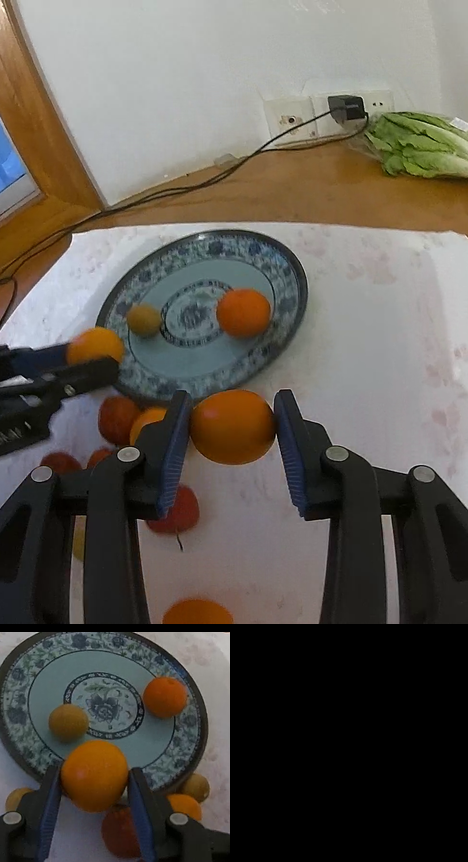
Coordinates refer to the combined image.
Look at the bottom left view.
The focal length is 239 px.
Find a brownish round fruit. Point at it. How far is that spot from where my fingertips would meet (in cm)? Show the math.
Where the fingertips would meet: at (92, 773), depth ≈ 13.1 cm
Brownish round fruit: at (68, 722), depth ≈ 15.7 cm
Forward = object depth - fingertip depth = 15.7 - 13.1 = 2.6 cm
Right of the fingertips ≈ -1.6 cm
Down from the fingertips ≈ -2.7 cm
Distance = sqrt(forward^2 + right^2 + down^2) = sqrt(2.6^2 + (-1.6)^2 + (-2.7)^2) = 4.1 cm
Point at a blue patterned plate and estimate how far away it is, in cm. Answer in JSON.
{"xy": [25, 676], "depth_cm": 19.2}
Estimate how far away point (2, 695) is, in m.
0.169
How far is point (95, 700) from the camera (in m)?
0.195
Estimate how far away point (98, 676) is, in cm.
21.1
